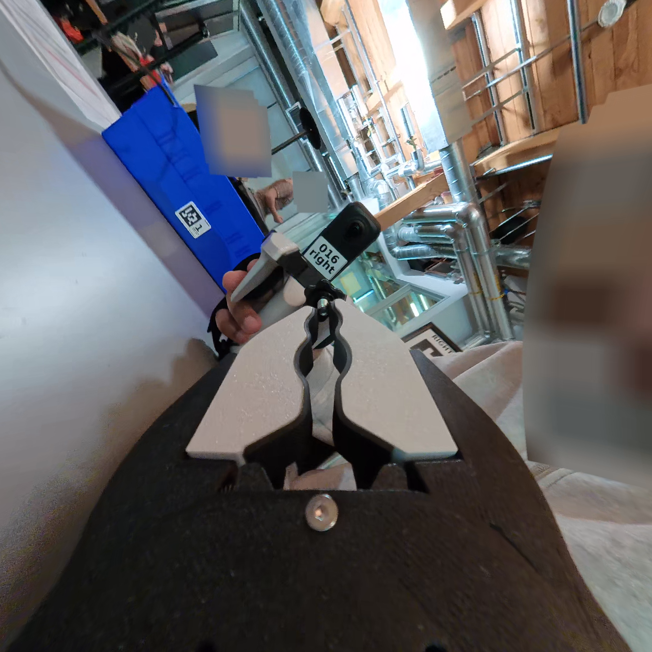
Need depth of the surface at column 237, row 562 from the camera.
Roughly 44mm from the viewpoint.
What's the depth of the surface at column 65, row 234 in this frame?
About 166mm from the camera.
If I'm looking through this camera, how far away is the surface at column 48, row 106?
It's 248mm away.
What's the range from the camera to the surface at column 406, row 281?
Close to 4453mm.
From the camera's point of view, which is nearer: the surface at column 593, row 3 or the surface at column 173, row 430?
The surface at column 173, row 430 is nearer the lens.
what depth is the surface at column 148, row 54 at
Somewhere near 2878mm.
